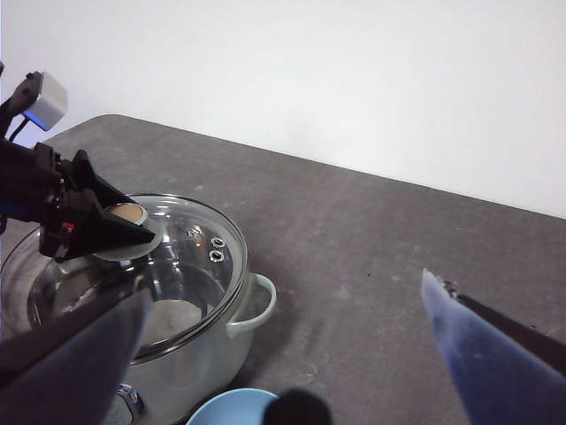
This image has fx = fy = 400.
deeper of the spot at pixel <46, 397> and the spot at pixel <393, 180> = spot at pixel <393, 180>
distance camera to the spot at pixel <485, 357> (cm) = 10
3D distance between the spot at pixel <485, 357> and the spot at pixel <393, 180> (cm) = 76
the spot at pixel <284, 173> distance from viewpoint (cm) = 84
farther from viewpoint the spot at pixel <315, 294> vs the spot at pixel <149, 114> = spot at pixel <149, 114>
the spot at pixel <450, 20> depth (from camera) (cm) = 63
